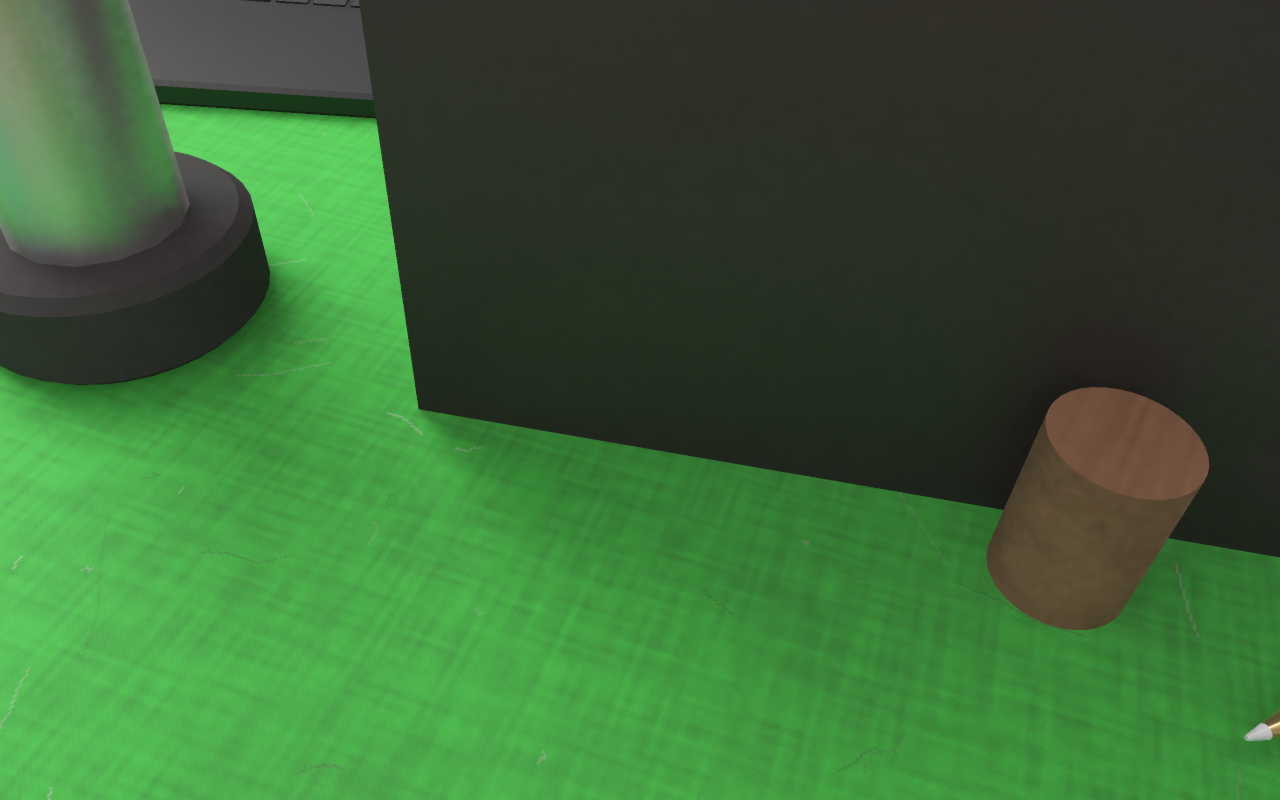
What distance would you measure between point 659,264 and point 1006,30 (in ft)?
0.328

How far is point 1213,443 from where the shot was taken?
274 millimetres

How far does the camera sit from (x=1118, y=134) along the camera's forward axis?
22.2 centimetres

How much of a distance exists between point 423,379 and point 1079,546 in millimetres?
192

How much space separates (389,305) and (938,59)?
8.42 inches

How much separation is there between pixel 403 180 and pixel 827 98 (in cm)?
11.1

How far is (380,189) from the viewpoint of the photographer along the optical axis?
0.417 m

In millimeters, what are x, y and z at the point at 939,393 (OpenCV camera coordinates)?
(82, -2, 280)

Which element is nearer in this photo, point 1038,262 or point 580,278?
point 1038,262

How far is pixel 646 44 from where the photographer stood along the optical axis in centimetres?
22.9

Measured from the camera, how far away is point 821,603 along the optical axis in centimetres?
27.8

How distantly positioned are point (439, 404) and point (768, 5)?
163 mm

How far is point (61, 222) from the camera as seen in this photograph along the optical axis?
11.95 inches

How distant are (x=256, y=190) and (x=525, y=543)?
0.704 ft

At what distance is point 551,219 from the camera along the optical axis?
0.266 meters

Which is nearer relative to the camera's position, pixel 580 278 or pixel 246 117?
pixel 580 278

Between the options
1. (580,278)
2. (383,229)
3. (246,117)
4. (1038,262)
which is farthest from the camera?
(246,117)

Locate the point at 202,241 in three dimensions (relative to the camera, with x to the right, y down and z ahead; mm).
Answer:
(-140, -51, 327)

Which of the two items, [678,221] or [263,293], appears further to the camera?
[263,293]

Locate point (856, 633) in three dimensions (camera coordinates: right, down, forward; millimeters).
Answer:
(58, 62, 272)

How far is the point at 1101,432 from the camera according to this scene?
254 millimetres

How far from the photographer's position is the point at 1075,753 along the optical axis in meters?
0.249

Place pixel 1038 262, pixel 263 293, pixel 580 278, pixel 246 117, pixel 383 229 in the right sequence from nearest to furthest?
1. pixel 1038 262
2. pixel 580 278
3. pixel 263 293
4. pixel 383 229
5. pixel 246 117
